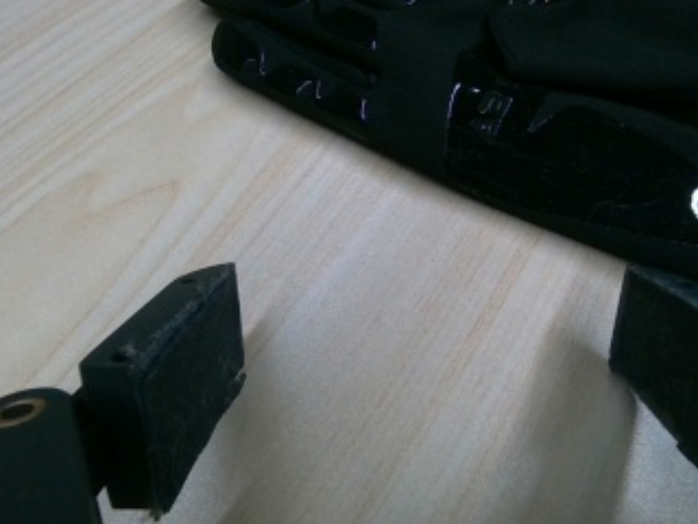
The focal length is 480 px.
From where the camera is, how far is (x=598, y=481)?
0.09 meters

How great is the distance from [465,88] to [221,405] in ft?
0.31

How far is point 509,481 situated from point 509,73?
98mm

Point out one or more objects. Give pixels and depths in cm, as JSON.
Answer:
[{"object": "glove", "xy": [600, 164], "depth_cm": 10.1}]

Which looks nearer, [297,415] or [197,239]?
[297,415]

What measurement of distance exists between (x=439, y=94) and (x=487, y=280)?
5.3 centimetres

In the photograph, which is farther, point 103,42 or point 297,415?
point 103,42

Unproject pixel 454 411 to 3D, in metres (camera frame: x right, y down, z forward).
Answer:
(0.023, 0.032, 0.099)

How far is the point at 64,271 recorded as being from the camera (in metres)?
0.12

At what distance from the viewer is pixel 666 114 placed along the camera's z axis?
0.389 feet

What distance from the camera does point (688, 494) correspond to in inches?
3.49

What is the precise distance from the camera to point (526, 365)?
0.10 meters

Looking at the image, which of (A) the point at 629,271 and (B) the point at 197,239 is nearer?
(A) the point at 629,271

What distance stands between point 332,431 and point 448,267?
4.7 centimetres

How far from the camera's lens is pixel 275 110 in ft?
0.47

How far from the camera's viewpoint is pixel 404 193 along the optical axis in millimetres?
126

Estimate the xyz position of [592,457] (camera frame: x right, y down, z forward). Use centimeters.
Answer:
(5.0, 4.0, 9.3)

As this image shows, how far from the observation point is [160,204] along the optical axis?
12.9 centimetres
